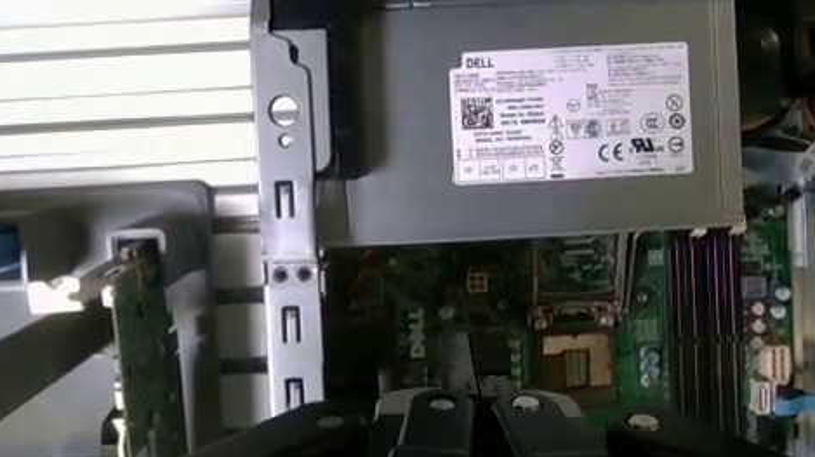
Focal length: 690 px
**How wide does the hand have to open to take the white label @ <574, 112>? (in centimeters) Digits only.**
4

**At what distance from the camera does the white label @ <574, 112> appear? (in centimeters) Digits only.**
22

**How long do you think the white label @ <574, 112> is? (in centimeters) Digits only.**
8

